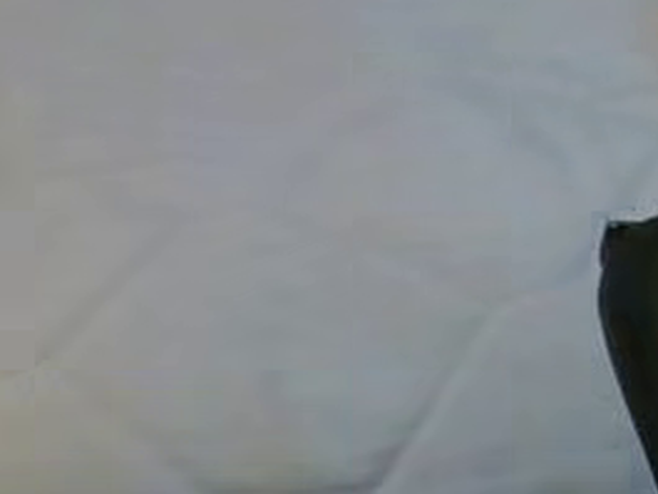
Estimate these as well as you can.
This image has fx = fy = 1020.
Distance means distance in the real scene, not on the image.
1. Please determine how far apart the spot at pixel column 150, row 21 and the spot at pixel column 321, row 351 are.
25.1 cm
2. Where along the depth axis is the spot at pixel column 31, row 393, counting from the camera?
37.8 cm
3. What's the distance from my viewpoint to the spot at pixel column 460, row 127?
44.0 cm
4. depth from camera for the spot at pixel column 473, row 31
48.8 cm
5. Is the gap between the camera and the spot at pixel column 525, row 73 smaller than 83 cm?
Yes
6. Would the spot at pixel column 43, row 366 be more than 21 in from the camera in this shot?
No
